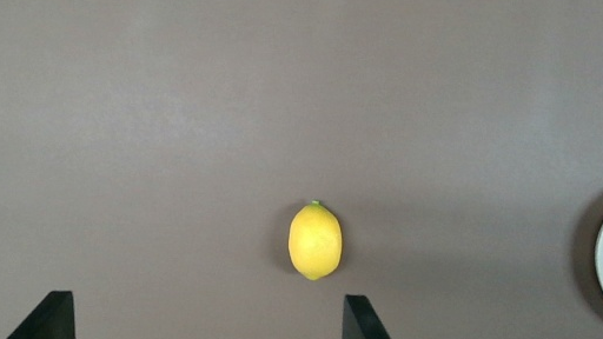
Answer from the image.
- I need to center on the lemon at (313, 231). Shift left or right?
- right
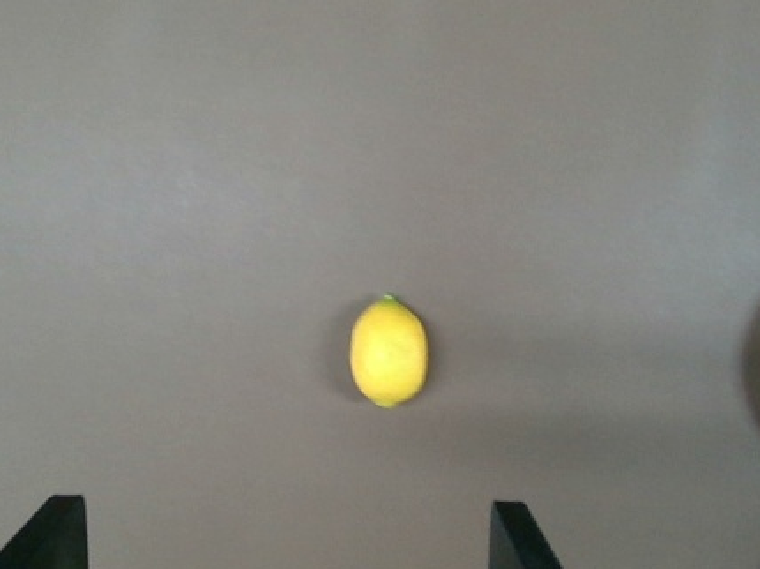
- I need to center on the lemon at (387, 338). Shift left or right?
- right
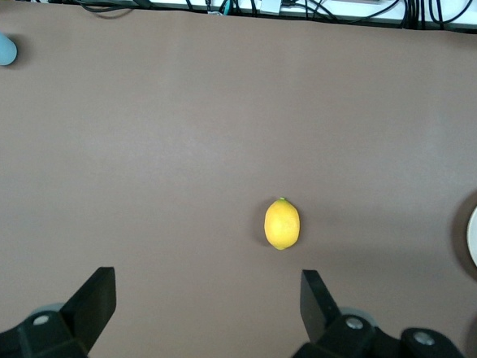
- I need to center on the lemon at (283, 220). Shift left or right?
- right
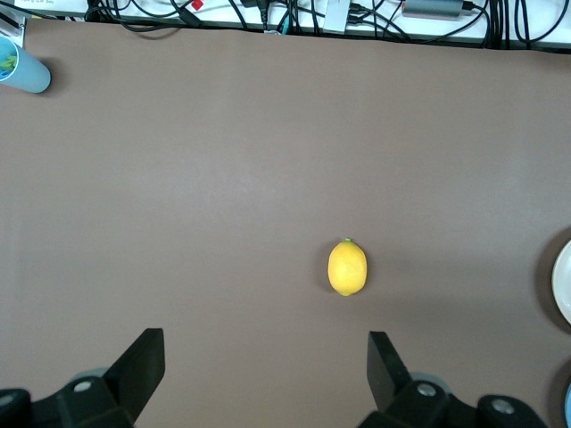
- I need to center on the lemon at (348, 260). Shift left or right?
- right
